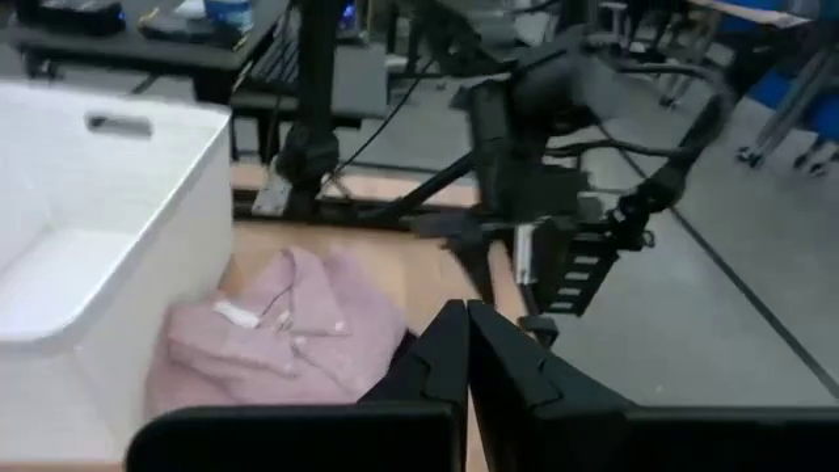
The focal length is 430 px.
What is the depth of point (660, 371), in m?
1.76
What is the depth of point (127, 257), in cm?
32.9
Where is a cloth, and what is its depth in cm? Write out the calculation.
Position in the image: (310, 358)
Opposite edges: (162, 335), (405, 320)
Apparent size = √((405 - 162)² + (335 - 320)²) = 243 px
Actual size ≈ 26.6 cm
Depth = focal length × actual size / apparent size = 430 × 26.6 / 243 = 47.1 cm
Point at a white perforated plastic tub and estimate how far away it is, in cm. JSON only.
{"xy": [118, 227], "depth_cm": 62.8}
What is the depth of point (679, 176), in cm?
72.6
